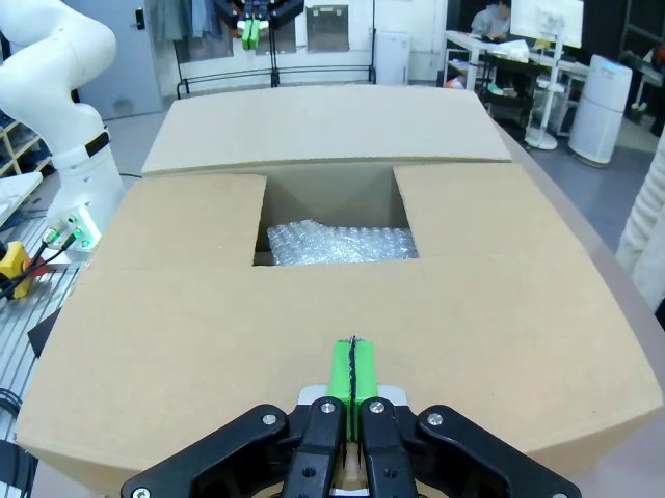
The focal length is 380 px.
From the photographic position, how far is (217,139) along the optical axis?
12.62 inches

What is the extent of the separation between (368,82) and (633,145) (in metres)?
2.958

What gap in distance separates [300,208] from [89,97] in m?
4.136

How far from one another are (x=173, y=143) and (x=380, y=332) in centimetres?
26.6

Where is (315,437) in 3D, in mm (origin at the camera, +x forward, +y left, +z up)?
(91, 5, -47)

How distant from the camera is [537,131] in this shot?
2585 mm

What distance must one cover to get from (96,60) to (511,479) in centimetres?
70.3

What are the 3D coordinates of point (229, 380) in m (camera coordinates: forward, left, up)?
(0.158, 0.047, -0.054)

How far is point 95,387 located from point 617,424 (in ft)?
0.825

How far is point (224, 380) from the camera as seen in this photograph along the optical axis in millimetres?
158

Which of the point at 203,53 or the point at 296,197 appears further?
the point at 203,53

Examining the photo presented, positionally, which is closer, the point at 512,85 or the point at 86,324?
the point at 86,324

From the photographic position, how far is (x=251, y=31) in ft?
1.284

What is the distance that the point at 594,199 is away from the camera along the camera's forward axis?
2.077 meters

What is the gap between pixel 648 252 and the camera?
40.3 centimetres

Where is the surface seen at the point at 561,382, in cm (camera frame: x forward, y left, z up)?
(14.9, -10.8, -5.8)

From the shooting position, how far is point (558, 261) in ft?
0.692

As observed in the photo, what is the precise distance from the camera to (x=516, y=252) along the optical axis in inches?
8.62

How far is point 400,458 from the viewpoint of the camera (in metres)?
0.083

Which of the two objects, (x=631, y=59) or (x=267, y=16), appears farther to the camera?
(x=631, y=59)

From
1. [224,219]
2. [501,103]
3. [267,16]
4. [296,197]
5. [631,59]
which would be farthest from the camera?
[631,59]

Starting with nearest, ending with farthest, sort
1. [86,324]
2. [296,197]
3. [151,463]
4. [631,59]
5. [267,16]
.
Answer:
[151,463] < [86,324] < [296,197] < [267,16] < [631,59]

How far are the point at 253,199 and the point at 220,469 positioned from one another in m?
0.217
